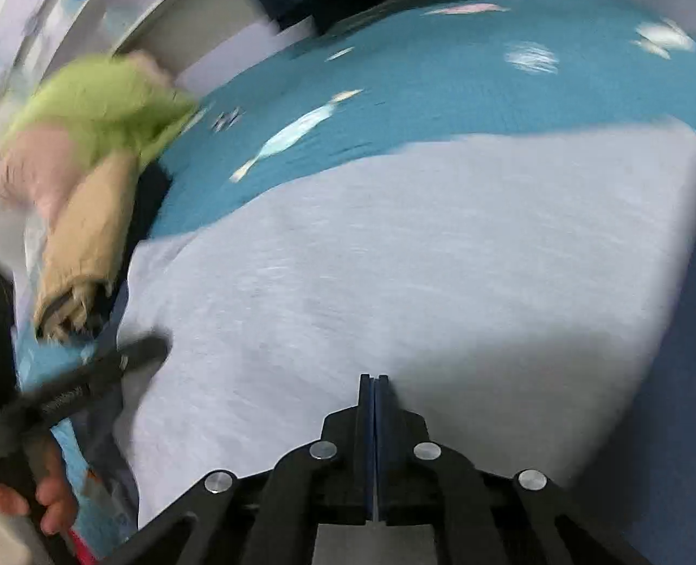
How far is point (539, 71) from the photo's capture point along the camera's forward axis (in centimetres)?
24.8

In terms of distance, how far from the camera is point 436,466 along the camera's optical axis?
2.67 inches

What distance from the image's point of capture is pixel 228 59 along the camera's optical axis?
0.89 m

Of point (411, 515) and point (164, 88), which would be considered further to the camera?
point (164, 88)

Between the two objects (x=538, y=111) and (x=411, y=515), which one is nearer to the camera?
(x=411, y=515)

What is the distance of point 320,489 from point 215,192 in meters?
0.41

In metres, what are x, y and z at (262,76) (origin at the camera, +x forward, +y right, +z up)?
(0.704, -0.222, 0.519)

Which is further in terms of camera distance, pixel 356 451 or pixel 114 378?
pixel 114 378

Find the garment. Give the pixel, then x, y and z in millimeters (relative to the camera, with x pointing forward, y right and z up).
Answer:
(426, 274), at (159, 38, 4)

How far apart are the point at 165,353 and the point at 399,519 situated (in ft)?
0.71

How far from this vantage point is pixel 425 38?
1.358 ft

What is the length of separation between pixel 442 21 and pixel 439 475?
652 millimetres

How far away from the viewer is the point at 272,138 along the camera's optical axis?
40.8cm

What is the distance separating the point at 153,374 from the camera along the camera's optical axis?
213mm

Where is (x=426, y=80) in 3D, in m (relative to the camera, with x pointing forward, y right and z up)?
(0.321, 0.084, 0.231)

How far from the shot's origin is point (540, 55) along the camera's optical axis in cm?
26.4

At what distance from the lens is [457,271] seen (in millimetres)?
152

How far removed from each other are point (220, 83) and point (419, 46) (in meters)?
0.88
